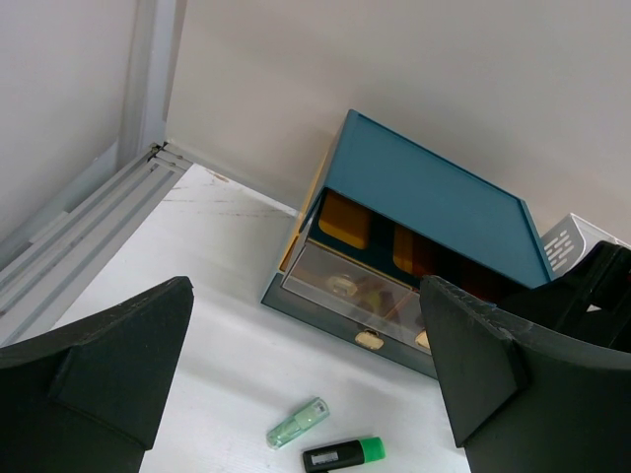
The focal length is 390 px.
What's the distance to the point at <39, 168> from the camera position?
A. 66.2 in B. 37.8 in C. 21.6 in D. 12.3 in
C
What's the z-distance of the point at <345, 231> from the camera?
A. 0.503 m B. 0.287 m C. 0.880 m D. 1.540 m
A
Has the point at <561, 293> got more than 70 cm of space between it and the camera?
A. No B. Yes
A
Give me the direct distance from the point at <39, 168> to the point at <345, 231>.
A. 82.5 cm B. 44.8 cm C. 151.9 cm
B
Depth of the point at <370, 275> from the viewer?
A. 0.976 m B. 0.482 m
B
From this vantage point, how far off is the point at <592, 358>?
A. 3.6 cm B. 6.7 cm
B
